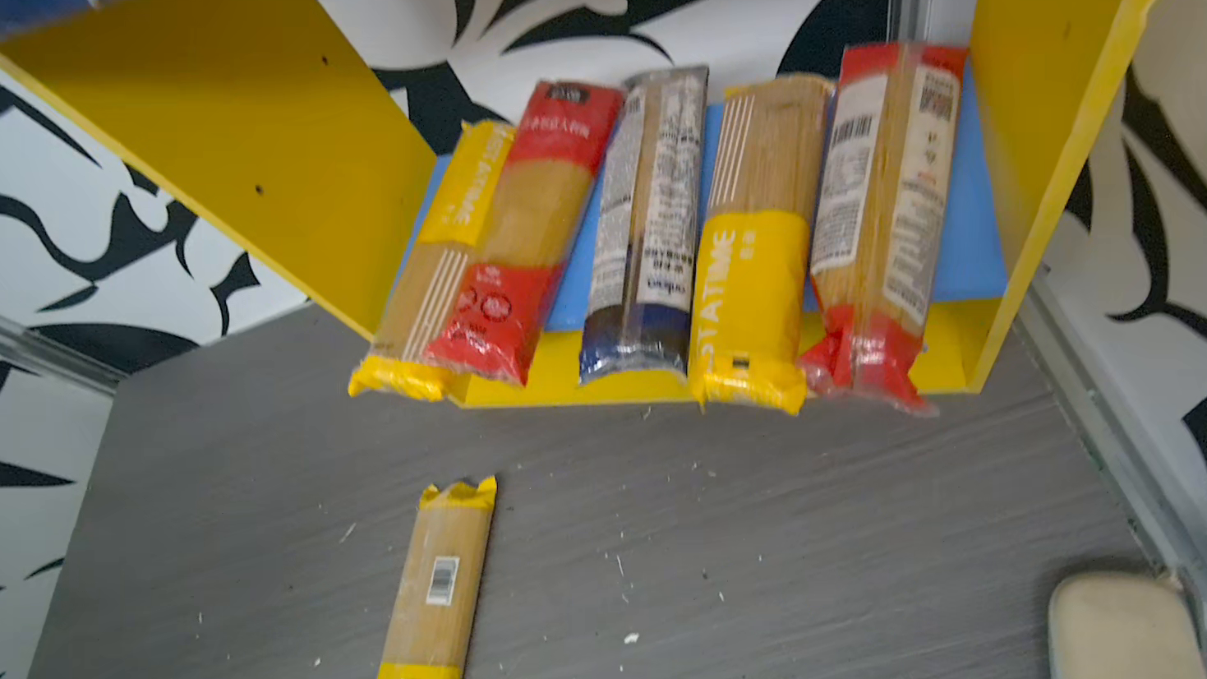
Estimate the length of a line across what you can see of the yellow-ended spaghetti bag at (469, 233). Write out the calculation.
Actual span ≈ 24.5 cm
Opposite edges: (396, 393), (514, 136)
Apparent span = √((514 − 396)² + (393 − 136)²) = 283 px
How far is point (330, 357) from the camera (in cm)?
70.5
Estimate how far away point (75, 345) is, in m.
0.789
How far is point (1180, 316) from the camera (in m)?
0.381
